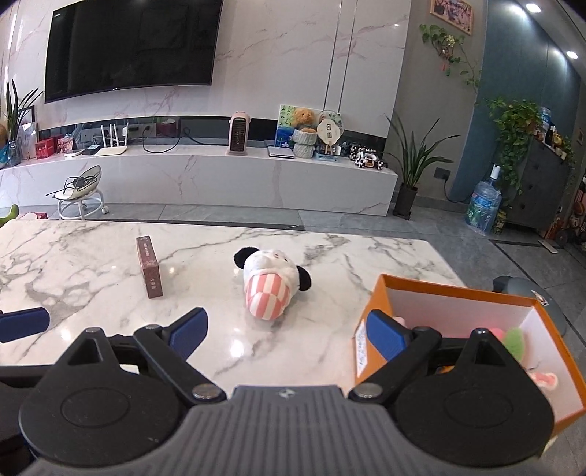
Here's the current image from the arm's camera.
Measured from the camera, the white TV bench at (219,175) is 4.8 feet away.
The distance between the lens and the orange box at (457,329) is 1.1 feet.
The photo places the small wheeled stool at (82,194) at a depth of 3.8 feet.
The distance between the lens and pixel (213,59) is 4.1 feet.
Measured from the camera, the farther of pixel (385,189) and pixel (302,65) is pixel (385,189).
